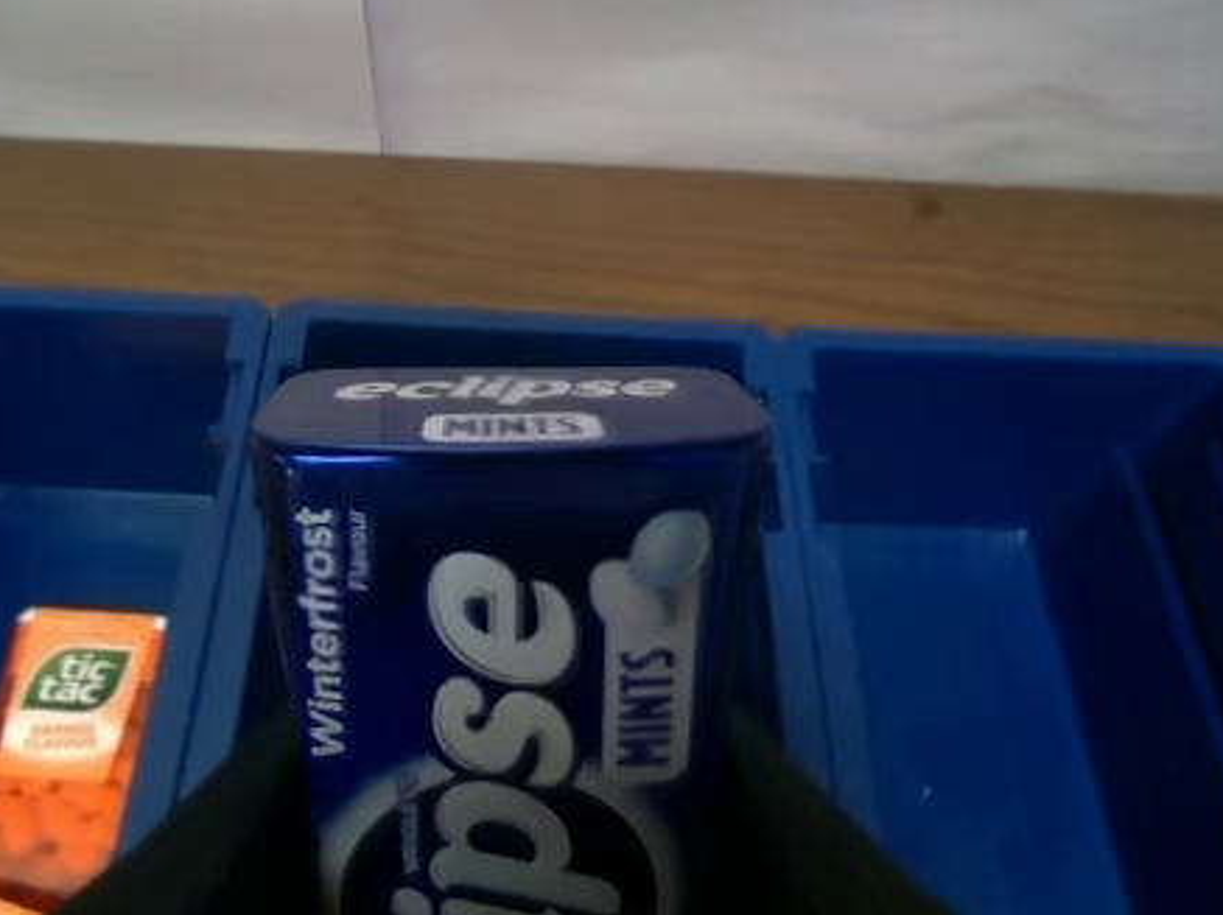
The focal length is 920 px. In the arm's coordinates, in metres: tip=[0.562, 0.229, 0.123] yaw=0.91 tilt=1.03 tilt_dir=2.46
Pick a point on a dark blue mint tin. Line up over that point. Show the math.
Dark blue mint tin: pixel (507, 667)
Where the gripper would land: (532, 704)
Offset right in the picture ≈ -0.002 m
Offset up in the picture ≈ -0.005 m (as if seen from straight overhead; perspective puts the point's pixel above the landing spot)
Picture right, in the arm's axes = (cos(yaw), sin(yaw)) = (cos(0.91), sin(0.91)) = (0.614, 0.790)
Picture up, in the arm's axes = (-sin(yaw), cos(yaw)) = (-0.790, 0.614)
Move = offset right * picture right + offset up * picture up = -0.002 * (0.614, 0.790) + (-0.005) * (-0.790, 0.614) = (0.003, -0.005) m
New position = tip + move = (0.562, 0.229) + (0.003, -0.005) = (0.565, 0.224) m
Length of the move = sqrt(0.003^2 + (-0.005)^2) = 0.006 m
Lined up before moving (within 0.02 m)? 0.006 < 0.02, so yes
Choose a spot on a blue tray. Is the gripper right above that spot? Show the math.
Blue tray: pixel (1039, 401)
Where the gripper would land: (532, 704)
Offset right in the picture ≈ 0.110 m
Offset up in the picture ≈ 0.083 m
Picture right, in the arm's axes = (cos(yaw), sin(yaw)) = (cos(0.91), sin(0.91)) = (0.614, 0.790)
Picture up, in the arm's axes = (-sin(yaw), cos(yaw)) = (-0.790, 0.614)
Move = offset right * picture right + offset up * picture up = 0.110 * (0.614, 0.790) + 0.083 * (-0.790, 0.614) = (0.002, 0.138) m
New position = tip + move = (0.562, 0.229) + (0.002, 0.138) = (0.564, 0.367) m
Length of the move = sqrt(0.002^2 + 0.138^2) = 0.138 m
Lined up (within 0.02 m)? 0.138 >= 0.02, so no
